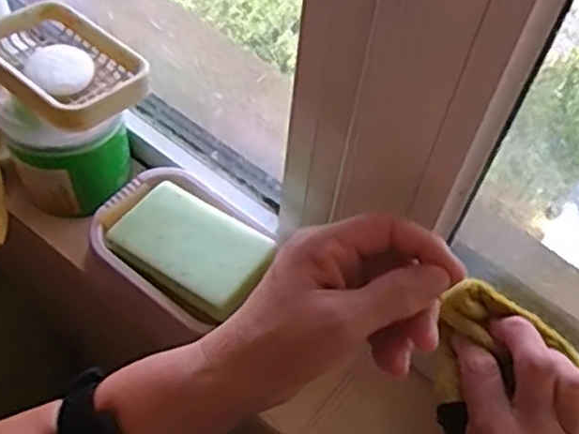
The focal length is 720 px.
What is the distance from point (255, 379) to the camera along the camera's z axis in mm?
344

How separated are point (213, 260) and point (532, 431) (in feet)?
0.788

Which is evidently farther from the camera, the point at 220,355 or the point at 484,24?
the point at 220,355

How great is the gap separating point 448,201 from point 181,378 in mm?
169

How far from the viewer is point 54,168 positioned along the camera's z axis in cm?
53.2

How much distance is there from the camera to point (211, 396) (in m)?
0.349

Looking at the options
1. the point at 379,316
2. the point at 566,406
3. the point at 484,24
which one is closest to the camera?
the point at 484,24

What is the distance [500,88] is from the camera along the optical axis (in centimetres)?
31.8

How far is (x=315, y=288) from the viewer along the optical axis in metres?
0.343

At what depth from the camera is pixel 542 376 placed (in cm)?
40.3

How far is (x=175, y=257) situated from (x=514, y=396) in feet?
0.804

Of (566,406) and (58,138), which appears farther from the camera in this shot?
(58,138)

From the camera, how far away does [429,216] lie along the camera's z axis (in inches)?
15.63

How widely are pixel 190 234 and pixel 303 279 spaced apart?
0.192 metres

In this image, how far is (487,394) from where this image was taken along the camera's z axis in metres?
0.416

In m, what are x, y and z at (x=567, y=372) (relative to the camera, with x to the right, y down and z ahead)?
(0.157, 0.088, 0.402)

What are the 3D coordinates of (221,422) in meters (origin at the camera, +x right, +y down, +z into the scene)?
(-0.033, 0.102, 0.355)

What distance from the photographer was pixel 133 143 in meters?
0.603

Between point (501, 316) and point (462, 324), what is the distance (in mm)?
25

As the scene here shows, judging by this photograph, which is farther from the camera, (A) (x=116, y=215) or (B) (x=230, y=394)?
(A) (x=116, y=215)

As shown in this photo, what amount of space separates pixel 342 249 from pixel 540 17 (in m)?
0.136

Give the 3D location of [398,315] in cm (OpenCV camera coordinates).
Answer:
(5.3, 4.8, 34.6)

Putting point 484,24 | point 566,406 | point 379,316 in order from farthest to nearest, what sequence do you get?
point 566,406 → point 379,316 → point 484,24
